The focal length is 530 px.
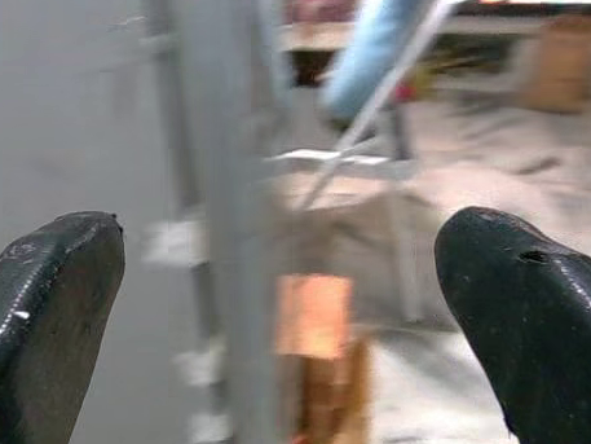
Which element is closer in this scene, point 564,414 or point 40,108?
point 564,414

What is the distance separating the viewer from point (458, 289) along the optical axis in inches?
3.88

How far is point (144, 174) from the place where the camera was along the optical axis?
12.92 inches

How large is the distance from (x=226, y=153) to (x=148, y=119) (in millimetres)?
52

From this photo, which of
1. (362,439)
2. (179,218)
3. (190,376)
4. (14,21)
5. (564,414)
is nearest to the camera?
(564,414)

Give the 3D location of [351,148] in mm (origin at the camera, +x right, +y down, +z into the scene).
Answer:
(101, -138, 993)

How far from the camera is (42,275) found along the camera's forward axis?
0.07 m

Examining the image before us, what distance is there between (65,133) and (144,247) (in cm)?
9.4

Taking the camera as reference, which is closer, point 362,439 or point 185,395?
point 185,395

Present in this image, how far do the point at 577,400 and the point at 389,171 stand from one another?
96.9cm

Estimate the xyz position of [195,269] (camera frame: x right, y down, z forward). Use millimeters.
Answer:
(-73, 35, 375)

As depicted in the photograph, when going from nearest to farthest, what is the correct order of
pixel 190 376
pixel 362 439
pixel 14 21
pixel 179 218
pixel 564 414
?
pixel 564 414
pixel 14 21
pixel 179 218
pixel 190 376
pixel 362 439

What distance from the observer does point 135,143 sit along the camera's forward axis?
1.038 feet

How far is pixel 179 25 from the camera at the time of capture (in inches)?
10.94

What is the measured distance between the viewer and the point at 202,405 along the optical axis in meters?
0.47

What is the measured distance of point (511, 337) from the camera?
0.08 m

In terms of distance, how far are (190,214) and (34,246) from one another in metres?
0.28

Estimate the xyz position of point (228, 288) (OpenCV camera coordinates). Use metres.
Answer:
(-0.050, 0.048, 0.383)

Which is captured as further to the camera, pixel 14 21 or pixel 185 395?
pixel 185 395

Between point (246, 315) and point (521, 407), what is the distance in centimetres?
33.6

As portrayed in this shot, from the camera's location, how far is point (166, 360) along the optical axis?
0.43m

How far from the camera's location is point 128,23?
0.28 metres

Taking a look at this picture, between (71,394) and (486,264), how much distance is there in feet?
0.22
